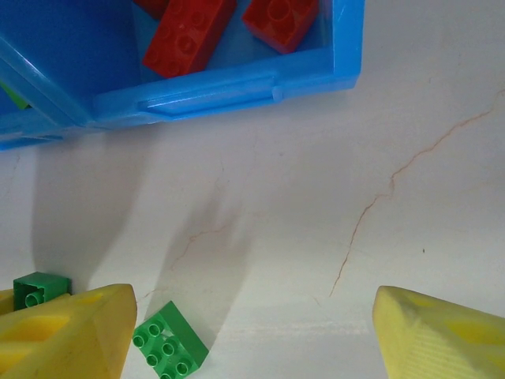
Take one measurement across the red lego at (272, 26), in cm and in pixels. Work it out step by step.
Real span ≈ 3.6 cm
Edges: (247, 26), (309, 26)
Span in pixels = 309 − 247 = 62 px
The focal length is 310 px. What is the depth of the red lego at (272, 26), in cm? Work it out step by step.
Distance from the camera = focal length × real span ÷ span in pixels = 310 × 3.6 ÷ 62 = 18.0 cm
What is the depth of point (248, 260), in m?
0.21
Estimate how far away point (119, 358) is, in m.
0.09
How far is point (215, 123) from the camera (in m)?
0.21
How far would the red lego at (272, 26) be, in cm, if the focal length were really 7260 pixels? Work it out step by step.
Distance from the camera = focal length × real span ÷ span in pixels = 7260 × 3.6 ÷ 62 = 421.5 cm
